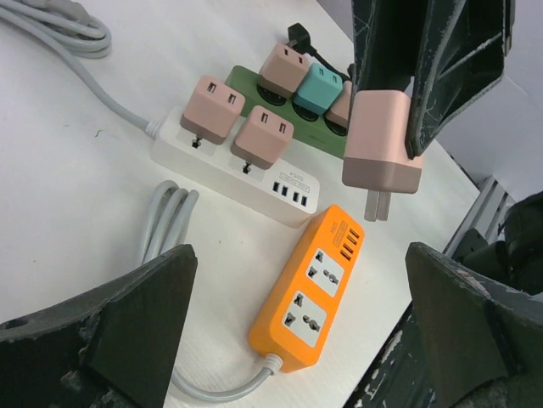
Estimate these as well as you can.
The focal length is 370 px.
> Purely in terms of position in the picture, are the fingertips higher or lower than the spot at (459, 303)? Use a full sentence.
The fingertips are higher in the picture.
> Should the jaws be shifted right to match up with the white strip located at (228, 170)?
nope
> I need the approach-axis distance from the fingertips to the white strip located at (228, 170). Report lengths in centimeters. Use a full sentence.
Depth-wise, along the approach, the white strip located at (228, 170) lies in front of the fingers by 14.9 centimetres.
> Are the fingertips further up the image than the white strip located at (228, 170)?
Nope.
